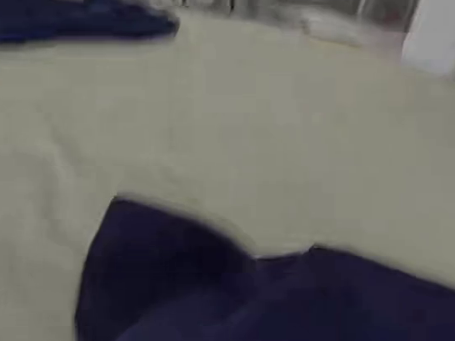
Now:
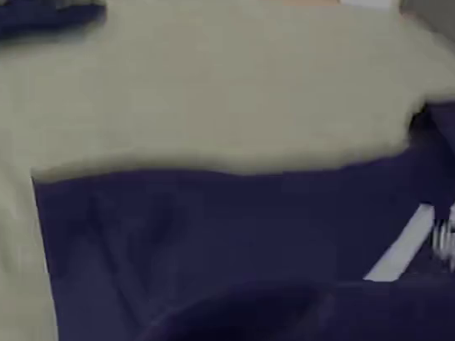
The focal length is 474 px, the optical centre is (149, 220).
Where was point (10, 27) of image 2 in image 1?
[82, 25]
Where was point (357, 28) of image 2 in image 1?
[414, 81]
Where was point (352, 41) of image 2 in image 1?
[410, 93]
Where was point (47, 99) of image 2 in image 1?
[110, 89]
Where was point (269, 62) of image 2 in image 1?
[330, 96]
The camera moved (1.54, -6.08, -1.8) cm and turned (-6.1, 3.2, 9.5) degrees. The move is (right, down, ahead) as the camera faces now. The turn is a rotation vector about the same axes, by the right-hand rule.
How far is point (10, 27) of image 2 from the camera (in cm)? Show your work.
Match in image 1: (82, 25)
Lens distortion: too large to triangulate
Estimated depth ≈ 69.6 cm
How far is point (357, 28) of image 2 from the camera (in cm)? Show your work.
Match in image 1: (414, 81)
Lens distortion: too large to triangulate
Estimated depth ≈ 85.1 cm
